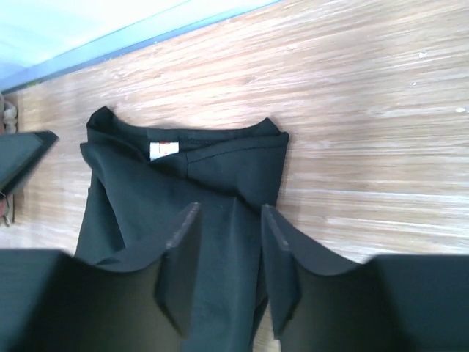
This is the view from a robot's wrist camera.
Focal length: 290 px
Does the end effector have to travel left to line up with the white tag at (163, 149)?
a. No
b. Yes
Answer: b.
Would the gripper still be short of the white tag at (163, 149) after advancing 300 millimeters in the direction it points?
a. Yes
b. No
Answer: b.
